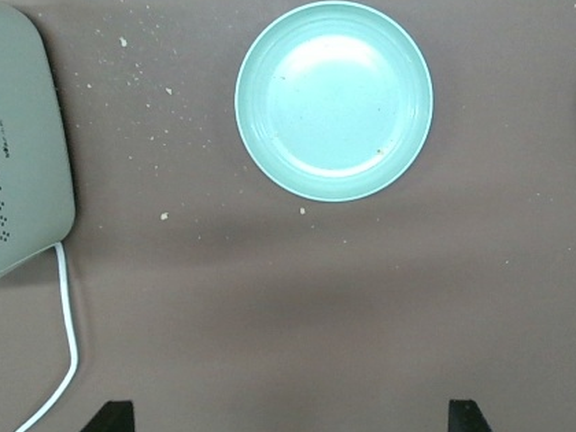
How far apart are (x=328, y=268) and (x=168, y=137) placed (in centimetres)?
22.4

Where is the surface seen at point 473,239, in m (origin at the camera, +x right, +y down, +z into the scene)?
(0.207, 0.026, 0.579)

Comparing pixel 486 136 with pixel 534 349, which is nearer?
pixel 486 136

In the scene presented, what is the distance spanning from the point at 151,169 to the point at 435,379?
0.406 metres

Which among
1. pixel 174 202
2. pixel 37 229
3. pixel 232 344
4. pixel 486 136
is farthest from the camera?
pixel 232 344

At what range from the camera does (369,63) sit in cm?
53.3

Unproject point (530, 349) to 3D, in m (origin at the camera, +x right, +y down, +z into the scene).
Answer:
(0.286, 0.157, 0.608)

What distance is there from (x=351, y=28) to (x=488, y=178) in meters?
0.216

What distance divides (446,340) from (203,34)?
43.2cm

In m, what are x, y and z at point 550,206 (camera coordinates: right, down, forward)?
(0.289, -0.011, 0.564)

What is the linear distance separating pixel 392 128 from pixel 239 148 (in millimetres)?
163

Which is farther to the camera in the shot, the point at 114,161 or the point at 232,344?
the point at 232,344

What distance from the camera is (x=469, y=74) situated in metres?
0.536

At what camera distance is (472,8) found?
52.1 centimetres

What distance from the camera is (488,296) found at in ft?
1.952

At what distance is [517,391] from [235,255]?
1.232 feet

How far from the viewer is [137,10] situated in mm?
541

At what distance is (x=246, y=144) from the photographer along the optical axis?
545mm

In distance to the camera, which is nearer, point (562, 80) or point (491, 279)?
point (562, 80)

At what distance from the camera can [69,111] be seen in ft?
1.870

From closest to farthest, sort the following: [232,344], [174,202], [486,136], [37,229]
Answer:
[37,229]
[486,136]
[174,202]
[232,344]

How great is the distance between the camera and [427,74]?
1.675 ft

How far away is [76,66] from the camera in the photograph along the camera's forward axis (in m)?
0.558
